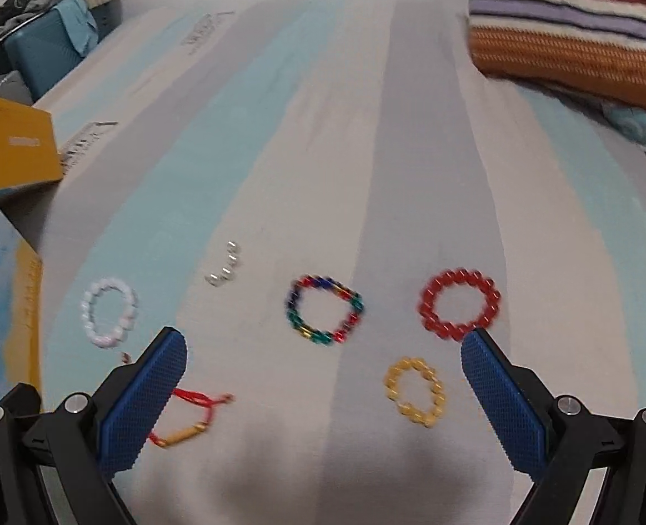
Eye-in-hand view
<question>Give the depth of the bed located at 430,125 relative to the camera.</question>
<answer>46.5 centimeters.</answer>
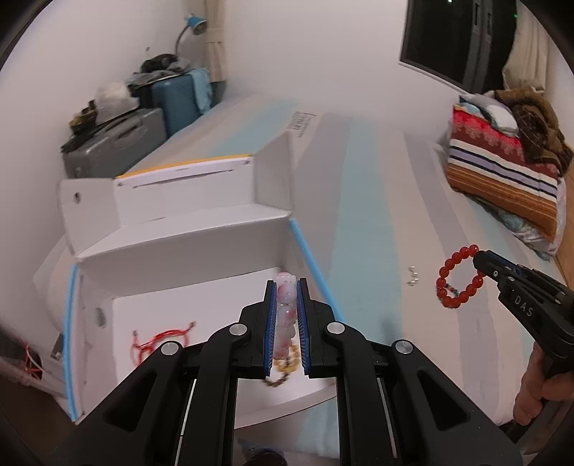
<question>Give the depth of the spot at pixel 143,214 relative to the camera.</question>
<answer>42.8 centimeters.</answer>
